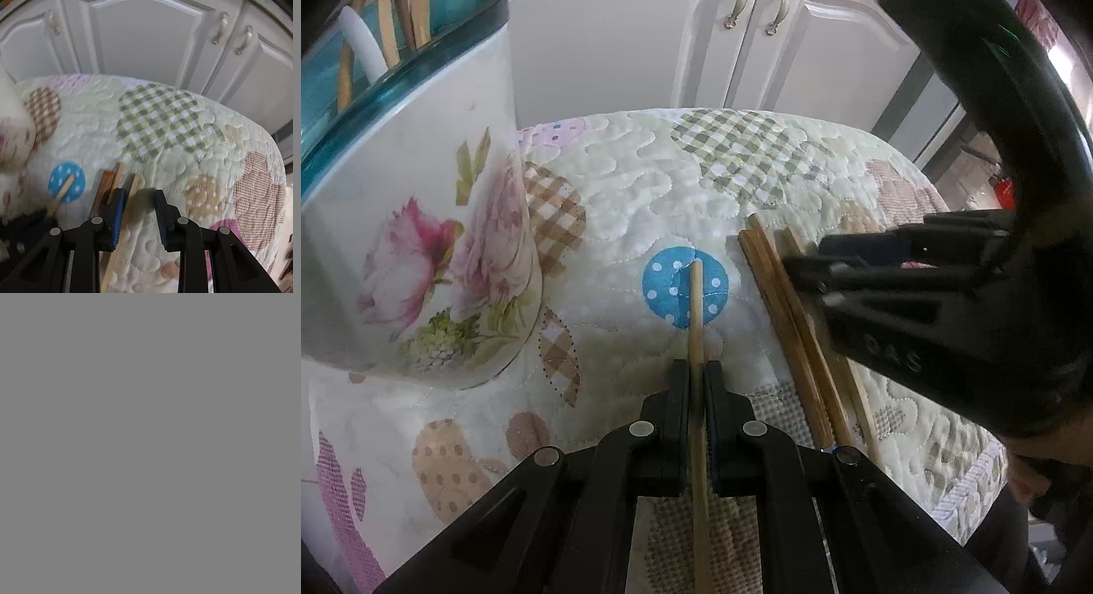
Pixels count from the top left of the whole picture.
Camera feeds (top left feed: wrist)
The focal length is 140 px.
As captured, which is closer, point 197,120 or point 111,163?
point 111,163

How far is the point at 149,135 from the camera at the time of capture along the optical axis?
140 mm

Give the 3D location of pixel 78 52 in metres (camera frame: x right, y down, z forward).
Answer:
(-0.207, -0.308, 0.330)

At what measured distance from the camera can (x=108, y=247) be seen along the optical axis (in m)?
0.057

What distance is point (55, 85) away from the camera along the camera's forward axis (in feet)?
0.552

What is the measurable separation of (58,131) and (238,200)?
216mm

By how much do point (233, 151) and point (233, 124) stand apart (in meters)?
0.040

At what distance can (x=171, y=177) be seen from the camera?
0.410 feet

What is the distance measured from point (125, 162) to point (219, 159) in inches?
3.90

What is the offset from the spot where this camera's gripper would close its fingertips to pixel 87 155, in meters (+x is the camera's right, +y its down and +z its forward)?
(-0.050, -0.041, 0.002)

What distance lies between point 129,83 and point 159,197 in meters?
0.145

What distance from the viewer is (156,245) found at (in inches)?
3.88

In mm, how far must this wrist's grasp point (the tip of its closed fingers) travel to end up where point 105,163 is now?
45

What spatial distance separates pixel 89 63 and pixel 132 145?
40.4 cm

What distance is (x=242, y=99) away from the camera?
38.6 centimetres

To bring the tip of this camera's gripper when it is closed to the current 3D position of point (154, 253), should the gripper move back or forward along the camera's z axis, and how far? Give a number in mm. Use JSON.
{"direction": "back", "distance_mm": 30}

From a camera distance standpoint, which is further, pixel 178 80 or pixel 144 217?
pixel 178 80

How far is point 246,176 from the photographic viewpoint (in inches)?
5.18

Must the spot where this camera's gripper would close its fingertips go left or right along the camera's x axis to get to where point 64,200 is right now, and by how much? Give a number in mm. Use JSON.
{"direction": "left", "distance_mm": 68}

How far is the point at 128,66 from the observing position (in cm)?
38.3

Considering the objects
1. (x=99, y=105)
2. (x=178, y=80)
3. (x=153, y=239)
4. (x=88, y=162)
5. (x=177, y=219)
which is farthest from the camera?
(x=178, y=80)

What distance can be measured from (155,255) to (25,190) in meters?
0.152

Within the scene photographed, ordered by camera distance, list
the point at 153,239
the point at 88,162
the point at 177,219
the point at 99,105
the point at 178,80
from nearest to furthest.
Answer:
the point at 177,219 → the point at 153,239 → the point at 88,162 → the point at 99,105 → the point at 178,80

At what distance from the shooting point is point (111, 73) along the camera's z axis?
16.34 inches

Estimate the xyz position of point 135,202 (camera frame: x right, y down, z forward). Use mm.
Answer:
(-9, 48, 112)

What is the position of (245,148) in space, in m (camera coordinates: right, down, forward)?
(0.129, -0.001, 0.146)

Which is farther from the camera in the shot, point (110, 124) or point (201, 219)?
point (110, 124)
